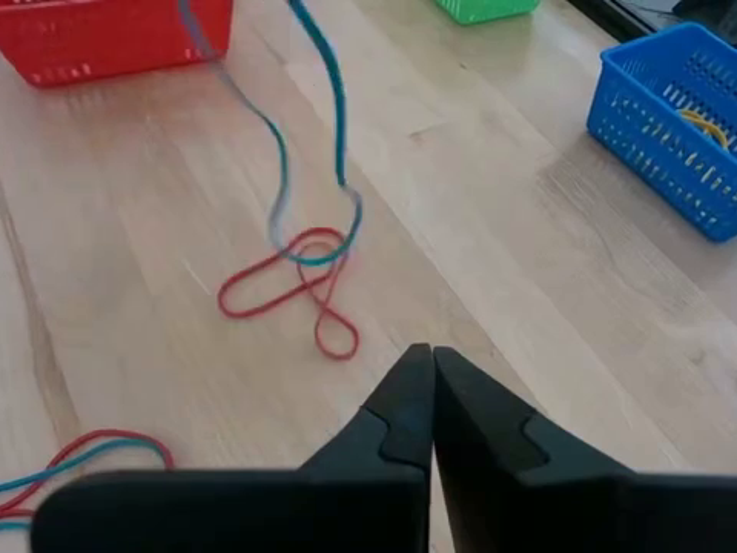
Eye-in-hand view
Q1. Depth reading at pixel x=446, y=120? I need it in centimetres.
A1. 35.3 cm

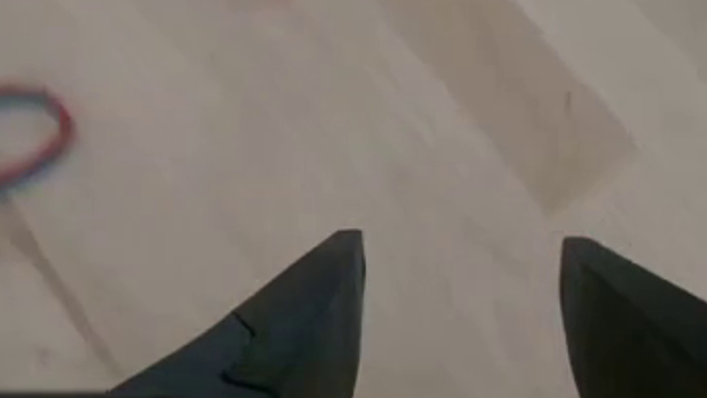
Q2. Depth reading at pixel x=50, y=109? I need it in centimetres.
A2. 22.0 cm

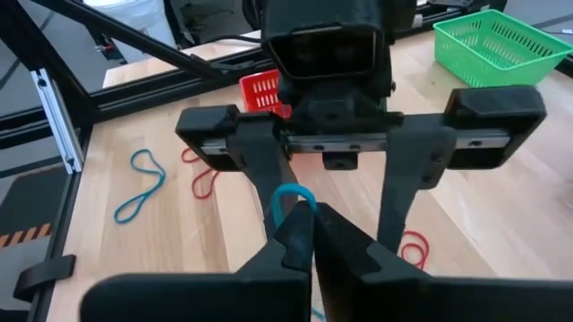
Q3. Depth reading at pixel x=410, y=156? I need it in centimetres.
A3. 13.2 cm

